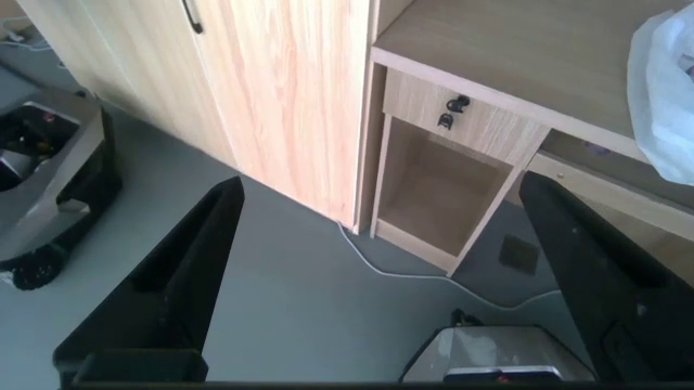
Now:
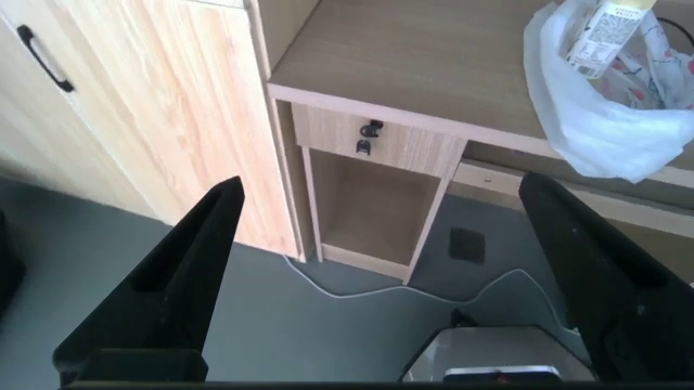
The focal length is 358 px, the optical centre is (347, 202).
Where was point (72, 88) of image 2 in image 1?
[201, 30]
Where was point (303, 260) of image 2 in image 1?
[356, 232]
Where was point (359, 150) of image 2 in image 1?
[440, 123]
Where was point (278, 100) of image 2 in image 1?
[376, 63]
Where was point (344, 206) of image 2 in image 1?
[405, 189]
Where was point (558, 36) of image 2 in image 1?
[673, 38]
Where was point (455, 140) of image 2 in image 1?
[539, 127]
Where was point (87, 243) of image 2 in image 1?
[172, 176]
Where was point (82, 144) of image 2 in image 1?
[193, 84]
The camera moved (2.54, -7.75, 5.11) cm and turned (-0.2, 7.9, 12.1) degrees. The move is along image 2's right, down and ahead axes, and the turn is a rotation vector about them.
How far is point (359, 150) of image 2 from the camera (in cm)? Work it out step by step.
Same point in image 1: (440, 123)
Lens distortion: small
Corrected for the turn = (440, 123) rotated by (0.2, -7.9, -12.1) degrees = (371, 111)
Disparity in y = 111 - 150 = -39 px
Pixels from centre = 111 - 202 = -91 px
Depth = (focal length * move down - pixels from centre * move ahead) / disparity = (358 * (-7.75) - (-91) * 5.11) / (-39) = (-2774.5 - (-465.01)) / (-39) = -2309.49 / (-39) = 59.2 cm
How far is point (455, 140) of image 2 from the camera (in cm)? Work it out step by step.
Same point in image 1: (539, 127)
Lens distortion: small
Corrected for the turn = (539, 127) rotated by (0.2, -7.9, -12.1) degrees = (461, 99)
Disparity in y = 99 - 140 = -41 px
Pixels from centre = 99 - 202 = -103 px
Depth = (focal length * move down - pixels from centre * move ahead) / disparity = (358 * (-7.75) - (-103) * 5.11) / (-41) = (-2774.5 - (-526.33)) / (-41) = -2248.17 / (-41) = 54.8 cm
